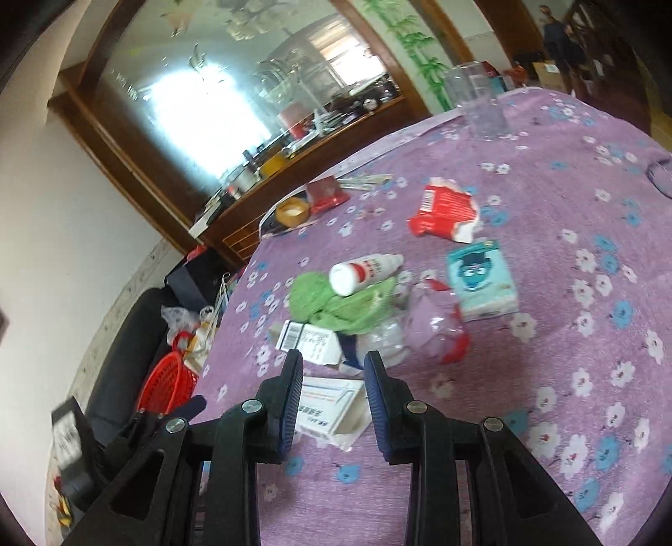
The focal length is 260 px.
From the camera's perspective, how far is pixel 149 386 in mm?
458

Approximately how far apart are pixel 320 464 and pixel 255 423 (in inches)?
6.07

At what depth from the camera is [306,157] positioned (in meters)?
0.826

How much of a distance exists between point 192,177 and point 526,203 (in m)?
1.540

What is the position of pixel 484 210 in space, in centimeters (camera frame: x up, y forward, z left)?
(9.7, 26.2, -18.6)

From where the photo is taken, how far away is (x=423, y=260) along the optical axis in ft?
0.905

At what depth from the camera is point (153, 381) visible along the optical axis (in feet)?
1.535

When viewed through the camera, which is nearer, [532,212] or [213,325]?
[532,212]

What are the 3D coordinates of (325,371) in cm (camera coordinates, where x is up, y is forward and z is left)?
(-8.3, 25.5, 0.6)

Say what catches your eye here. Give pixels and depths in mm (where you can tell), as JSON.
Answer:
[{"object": "tape roll", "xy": [291, 210], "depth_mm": 551}, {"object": "teal carton", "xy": [481, 277], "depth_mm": 188}, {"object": "green cloth", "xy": [336, 303], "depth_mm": 233}, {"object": "smaller white box", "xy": [310, 340], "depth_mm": 242}, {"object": "purple flowered tablecloth", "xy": [546, 378]}, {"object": "black sofa", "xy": [121, 361], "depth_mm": 961}]

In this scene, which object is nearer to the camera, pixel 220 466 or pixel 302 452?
pixel 220 466

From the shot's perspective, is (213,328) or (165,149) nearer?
(213,328)

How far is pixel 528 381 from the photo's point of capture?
0.131 m

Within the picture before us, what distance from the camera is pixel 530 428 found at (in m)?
0.111

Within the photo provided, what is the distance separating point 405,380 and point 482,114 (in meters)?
0.468

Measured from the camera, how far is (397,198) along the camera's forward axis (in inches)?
15.50

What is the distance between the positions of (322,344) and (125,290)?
162.5cm

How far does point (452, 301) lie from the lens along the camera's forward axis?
0.576 feet
